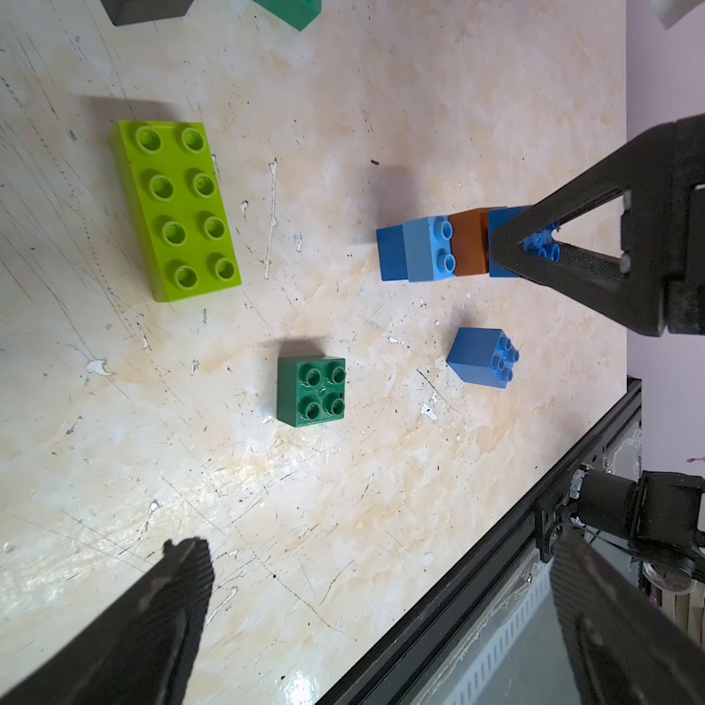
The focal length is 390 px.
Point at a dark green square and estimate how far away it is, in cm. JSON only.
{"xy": [311, 389], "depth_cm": 20.3}
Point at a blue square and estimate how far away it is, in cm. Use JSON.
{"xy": [483, 365], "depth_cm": 29.0}
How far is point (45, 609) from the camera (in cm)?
14.9
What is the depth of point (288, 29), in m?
0.205
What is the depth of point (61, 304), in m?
0.147
